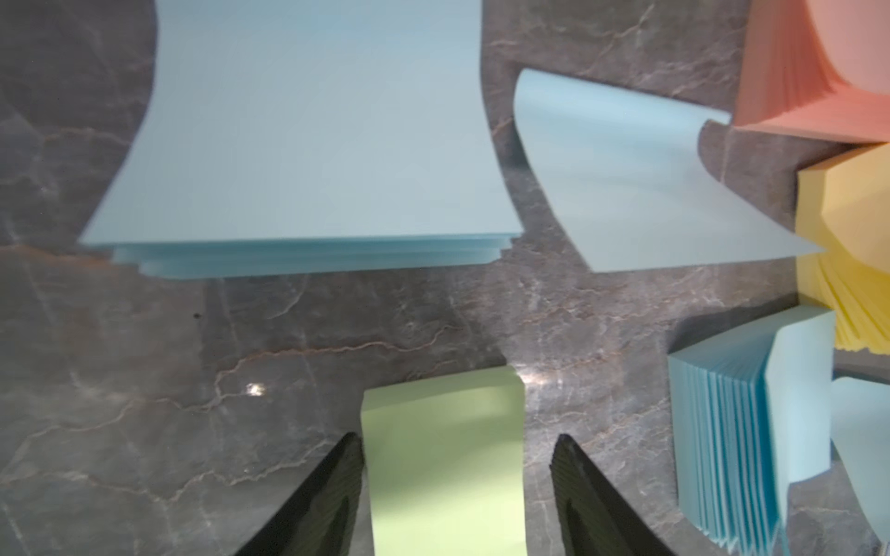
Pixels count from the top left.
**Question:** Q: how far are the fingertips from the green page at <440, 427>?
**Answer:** Estimated at 0.9 centimeters.

